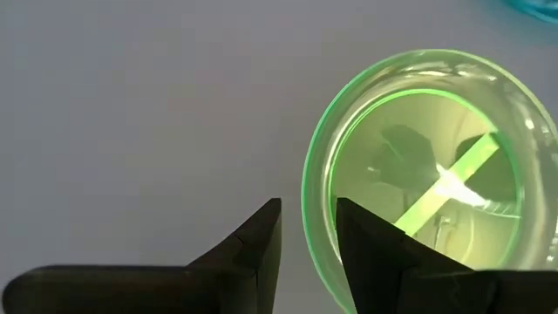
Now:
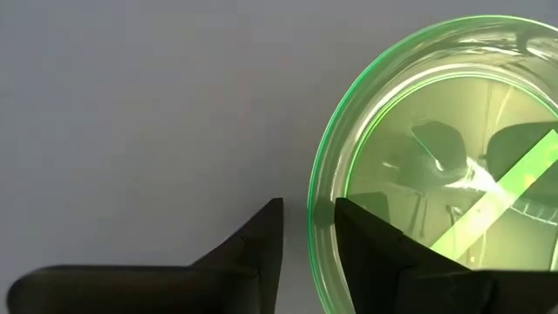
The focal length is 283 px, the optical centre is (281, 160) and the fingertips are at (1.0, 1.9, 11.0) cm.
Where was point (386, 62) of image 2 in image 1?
[358, 83]
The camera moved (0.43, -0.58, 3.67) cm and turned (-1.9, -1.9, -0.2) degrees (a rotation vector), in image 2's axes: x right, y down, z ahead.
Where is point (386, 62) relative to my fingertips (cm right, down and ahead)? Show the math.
In image 1: (358, 83)
Lens distortion: small
Without the rotation = (358, 83) rotated by (1.9, 1.9, 0.2) degrees = (369, 72)
Shift in x = 369 - 386 = -17 px
Pixels from centre = 369 - 281 = 88 px
Depth = (focal length × move right - pixels from centre × move ahead) / shift = (283 × 0.43 - 88 × 3.67) / (-17) = (121.69 - 322.96) / (-17) = -201.27 / (-17) = 11.8 cm
Right of the camera = (x - centre x) × depth / focal length = (386 - 281) × 11.8 / 283 = 4.4 cm
Down from the camera = (y - centre y) × depth / focal length = (62 - 160) × 11.8 / 283 = -4.1 cm
Offset = (right, down, depth) - fingertips = (4.4, -4.1, 11.8) - (1.0, 1.9, 11.0) = (3.4, -6.0, 0.8) cm
Is that point where the fingertips would close? no
